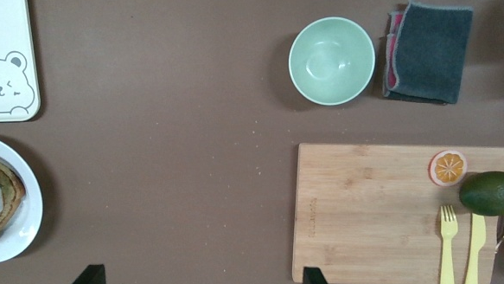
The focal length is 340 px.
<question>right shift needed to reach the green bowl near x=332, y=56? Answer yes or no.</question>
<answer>yes</answer>
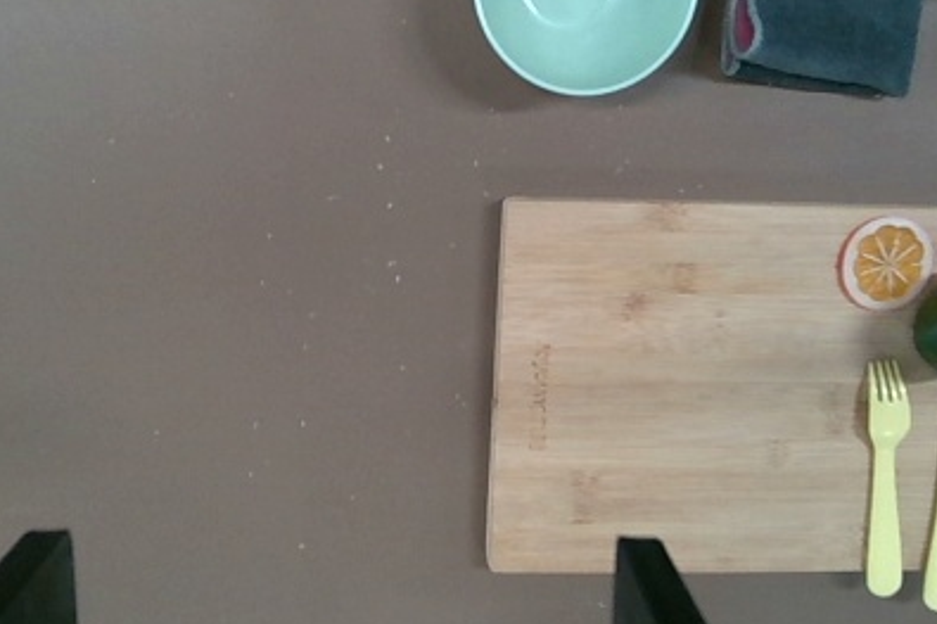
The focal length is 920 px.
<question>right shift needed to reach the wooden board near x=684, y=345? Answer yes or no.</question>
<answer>yes</answer>
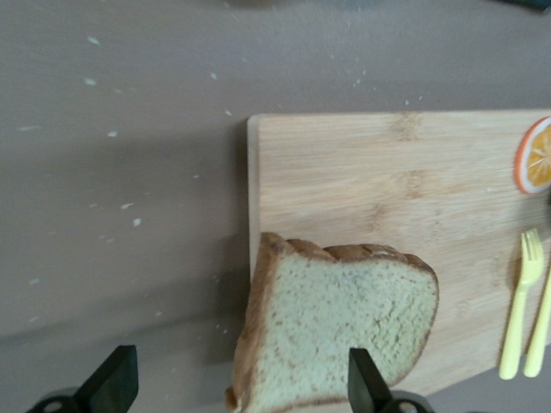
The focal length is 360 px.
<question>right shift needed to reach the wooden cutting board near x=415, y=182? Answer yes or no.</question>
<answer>yes</answer>
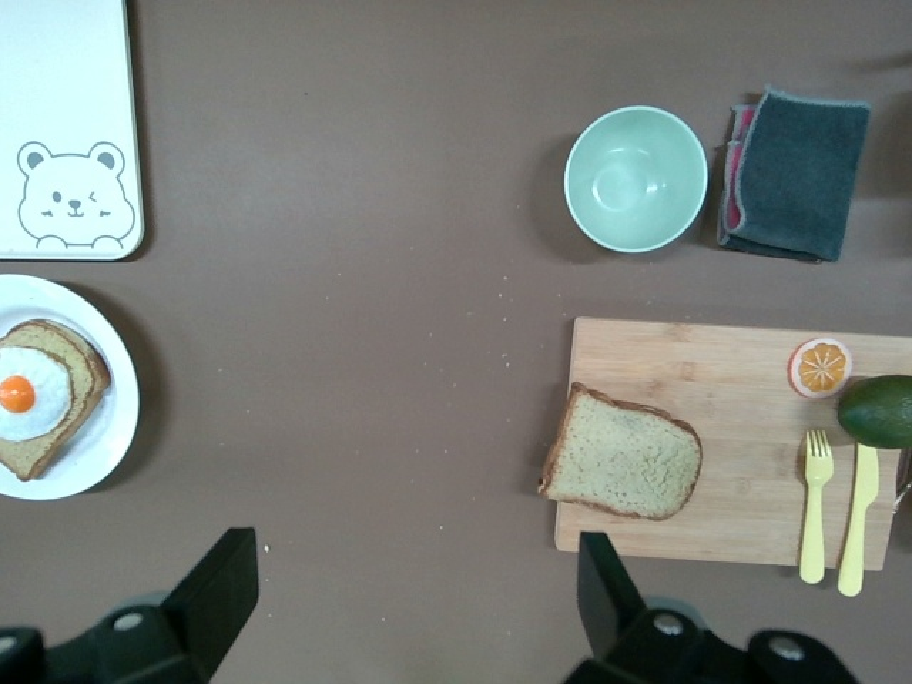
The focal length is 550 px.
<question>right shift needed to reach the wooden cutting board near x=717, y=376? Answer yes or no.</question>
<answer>yes</answer>
